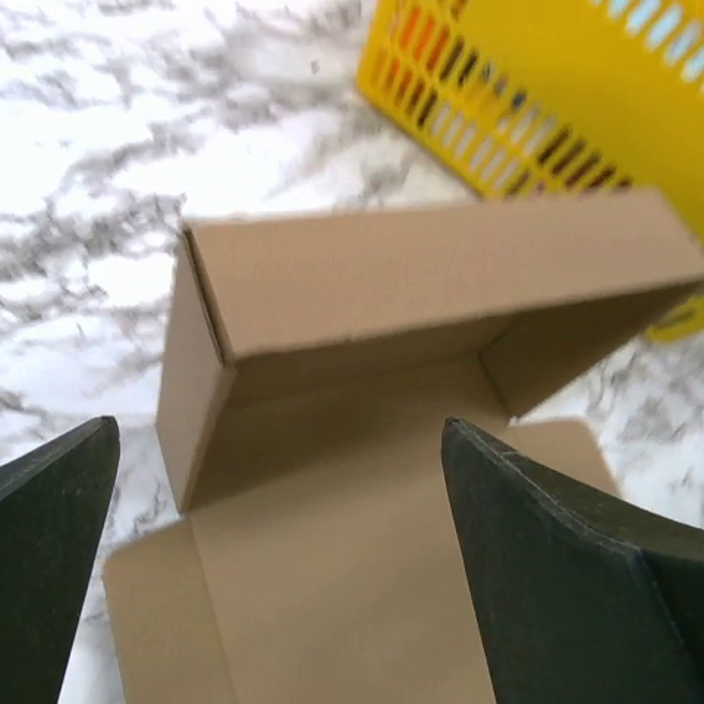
From the fingertips, how far forward (along the gripper axis) is the yellow basket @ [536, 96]?
(a) 207.6 cm (b) 114.5 cm (c) 34.8 cm (d) 63.1 cm
-> c
you're the gripper. is the cardboard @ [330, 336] less than 3 cm from your fingertips?
(a) Yes (b) No
-> b
State the lateral offset of the yellow basket with respect to the gripper tips.
(a) left: 18.3 cm (b) right: 18.3 cm
-> b
